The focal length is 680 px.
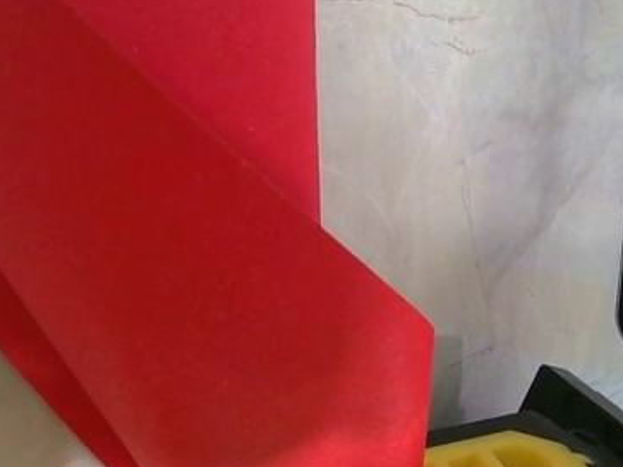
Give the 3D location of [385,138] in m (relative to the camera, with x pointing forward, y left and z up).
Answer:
(0.134, -0.015, 0.018)

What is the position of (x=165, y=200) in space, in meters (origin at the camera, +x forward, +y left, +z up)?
(0.088, 0.019, 0.004)

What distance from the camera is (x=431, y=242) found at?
15.3 cm

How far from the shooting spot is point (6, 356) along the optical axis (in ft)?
0.285

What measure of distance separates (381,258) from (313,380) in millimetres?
45

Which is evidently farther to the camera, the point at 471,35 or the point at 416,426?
the point at 471,35

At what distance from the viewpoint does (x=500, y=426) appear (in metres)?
0.150

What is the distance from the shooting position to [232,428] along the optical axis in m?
0.098

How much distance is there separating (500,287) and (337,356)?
0.094 metres

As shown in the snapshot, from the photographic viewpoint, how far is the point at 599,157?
0.214 m

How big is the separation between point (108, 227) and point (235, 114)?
26 millimetres

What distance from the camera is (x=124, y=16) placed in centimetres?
8.4

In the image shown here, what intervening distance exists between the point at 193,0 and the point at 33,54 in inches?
0.89

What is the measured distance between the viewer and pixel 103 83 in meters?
0.081

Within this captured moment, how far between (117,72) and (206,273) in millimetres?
28

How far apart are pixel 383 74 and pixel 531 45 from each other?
0.191ft

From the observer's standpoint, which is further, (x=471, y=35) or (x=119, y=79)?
(x=471, y=35)

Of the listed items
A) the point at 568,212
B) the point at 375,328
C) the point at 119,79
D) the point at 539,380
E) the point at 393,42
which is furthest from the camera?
the point at 568,212

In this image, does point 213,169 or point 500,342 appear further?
point 500,342

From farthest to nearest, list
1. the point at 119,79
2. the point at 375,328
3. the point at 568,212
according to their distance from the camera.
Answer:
1. the point at 568,212
2. the point at 375,328
3. the point at 119,79

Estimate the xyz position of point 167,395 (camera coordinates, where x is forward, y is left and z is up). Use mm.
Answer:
(93, 20, -23)

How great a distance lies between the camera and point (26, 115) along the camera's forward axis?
7.8cm

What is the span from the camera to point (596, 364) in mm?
252
